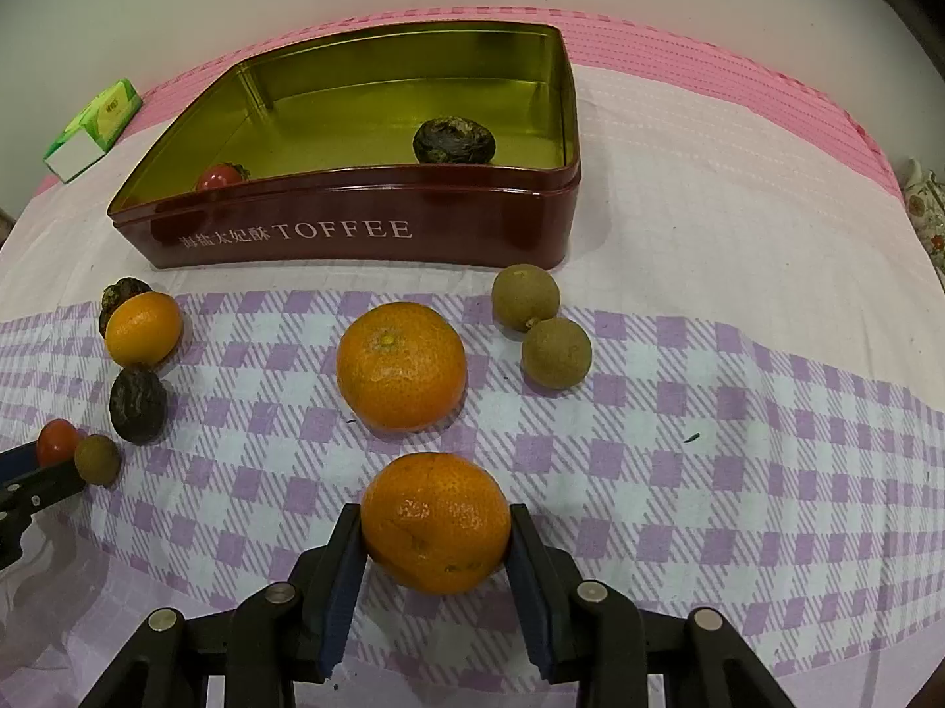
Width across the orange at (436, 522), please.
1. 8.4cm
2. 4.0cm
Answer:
2. 4.0cm
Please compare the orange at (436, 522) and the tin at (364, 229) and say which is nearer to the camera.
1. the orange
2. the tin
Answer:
1. the orange
